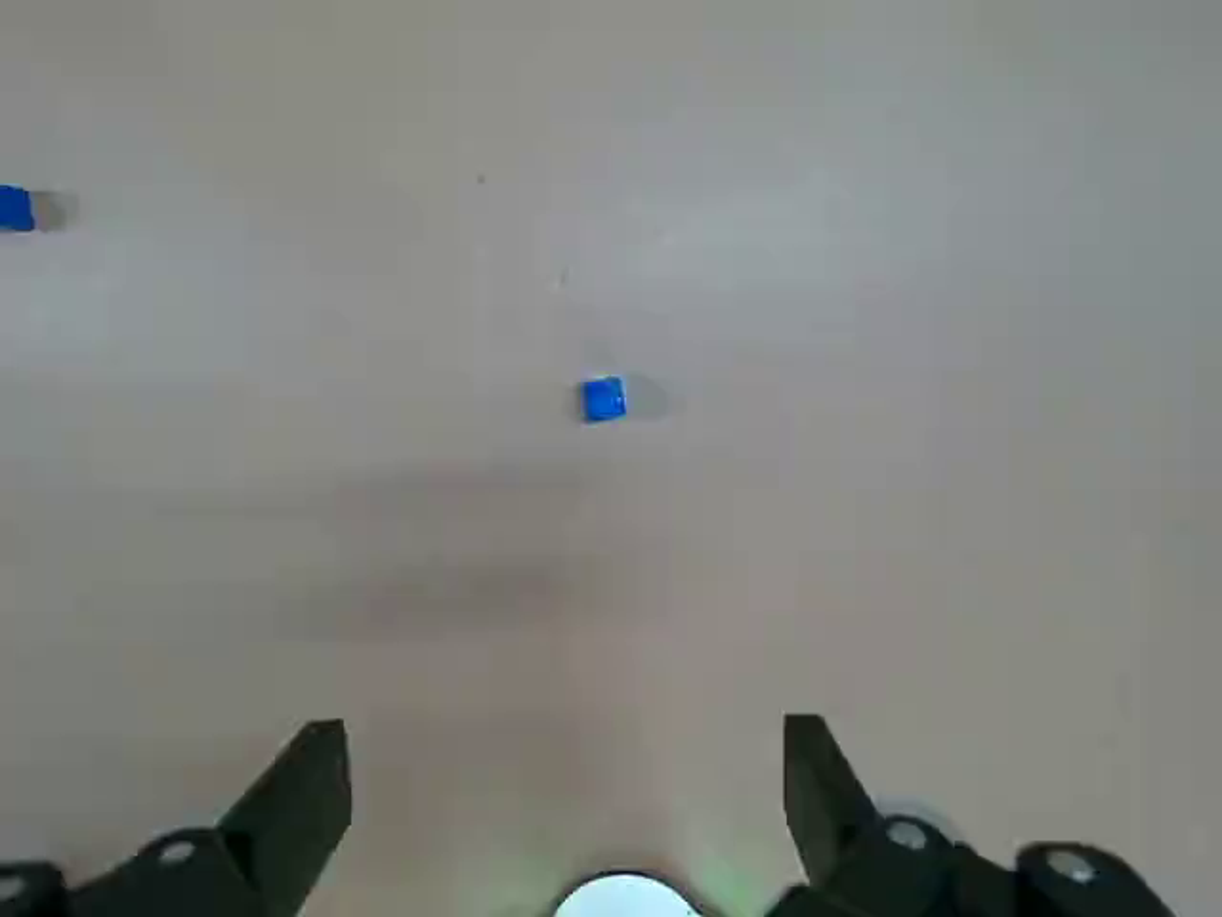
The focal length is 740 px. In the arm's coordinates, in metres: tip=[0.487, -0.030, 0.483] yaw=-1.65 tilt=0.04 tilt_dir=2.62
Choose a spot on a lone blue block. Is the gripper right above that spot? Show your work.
Lone blue block: at (602, 398)
Where the gripper would land: (616, 438)
Error right in the picture ≈ -0.010 m
Error up in the picture ≈ 0.037 m
Picture right, in the arm's axes = (cos(yaw), sin(yaw)) = (cos(-1.65), sin(-1.65)) = (-0.079, -0.997)
Picture up, in the arm's axes = (-sin(yaw), cos(yaw)) = (0.997, -0.079)
Move = error right × picture right + error up × picture up = -0.010 × (-0.079, -0.997) + 0.037 × (0.997, -0.079) = (0.038, 0.007) m
Target = tip + move = (0.487, -0.030) + (0.038, 0.007) = (0.525, -0.023) m
Length of the move = √(0.038² + 0.007²) = 0.039 m
Lined up (within 0.02 m)? 0.039 ≥ 0.02, so no
